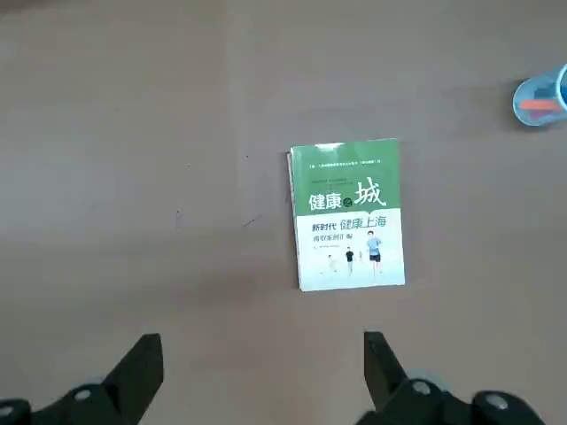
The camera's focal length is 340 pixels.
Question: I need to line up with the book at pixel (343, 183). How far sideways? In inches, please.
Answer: Roughly 4.0 in to the right.

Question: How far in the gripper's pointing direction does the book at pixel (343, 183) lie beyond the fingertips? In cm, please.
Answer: 41.2 cm from the fingertips.

